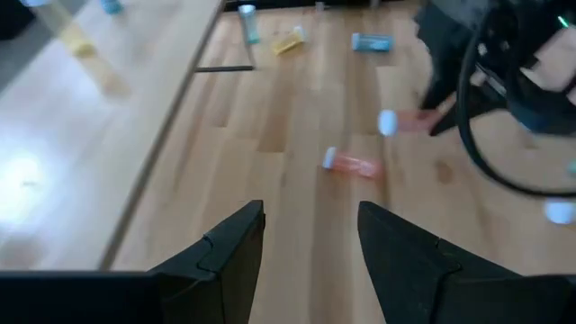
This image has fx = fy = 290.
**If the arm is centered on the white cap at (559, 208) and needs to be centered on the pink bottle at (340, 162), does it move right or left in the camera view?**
Left.

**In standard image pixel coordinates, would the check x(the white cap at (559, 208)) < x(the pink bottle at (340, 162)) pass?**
No.

